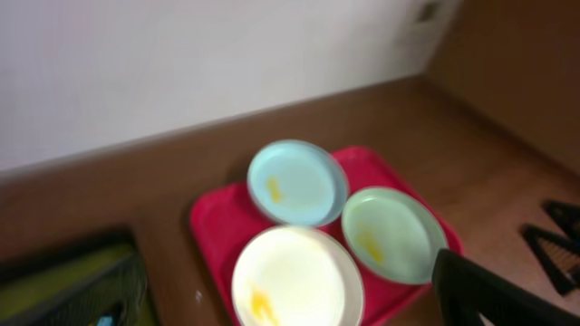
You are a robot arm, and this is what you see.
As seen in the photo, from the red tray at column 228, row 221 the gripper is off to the right.
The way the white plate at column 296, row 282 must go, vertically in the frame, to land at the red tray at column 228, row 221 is up.
